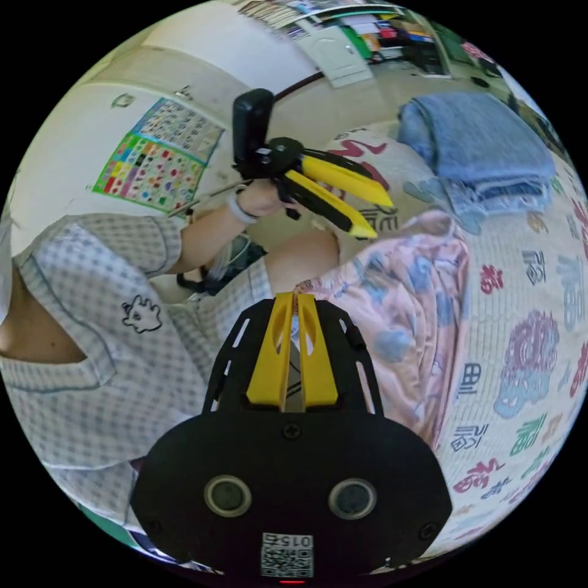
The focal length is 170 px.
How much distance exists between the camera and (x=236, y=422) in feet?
0.15

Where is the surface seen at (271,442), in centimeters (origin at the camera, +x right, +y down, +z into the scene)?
(-0.7, 4.3, 4.1)

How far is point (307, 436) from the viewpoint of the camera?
0.04m

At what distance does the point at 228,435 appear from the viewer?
4.2 centimetres

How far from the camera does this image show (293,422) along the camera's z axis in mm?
47

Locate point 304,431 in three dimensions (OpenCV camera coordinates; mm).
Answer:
(3, 41, 44)

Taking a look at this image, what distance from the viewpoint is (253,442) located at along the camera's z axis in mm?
41

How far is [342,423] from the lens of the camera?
0.04 meters

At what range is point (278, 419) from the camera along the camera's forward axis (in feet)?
0.15

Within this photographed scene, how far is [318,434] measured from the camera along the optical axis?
1.70 inches

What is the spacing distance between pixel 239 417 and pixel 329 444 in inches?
1.17

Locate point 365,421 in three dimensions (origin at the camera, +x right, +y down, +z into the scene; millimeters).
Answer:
(23, 40, 46)

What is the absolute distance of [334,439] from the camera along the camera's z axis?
0.136 ft
